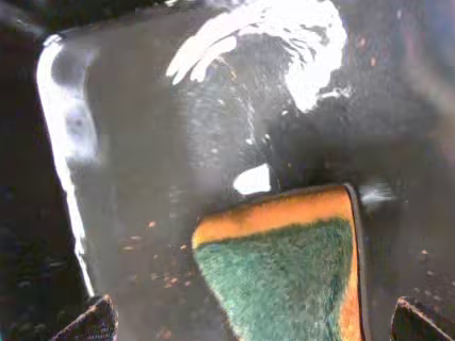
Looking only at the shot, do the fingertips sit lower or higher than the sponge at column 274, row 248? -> In the shot, the fingertips appear lower than the sponge at column 274, row 248.
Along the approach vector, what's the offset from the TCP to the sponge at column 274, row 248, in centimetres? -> 2.0 centimetres from the fingertips.
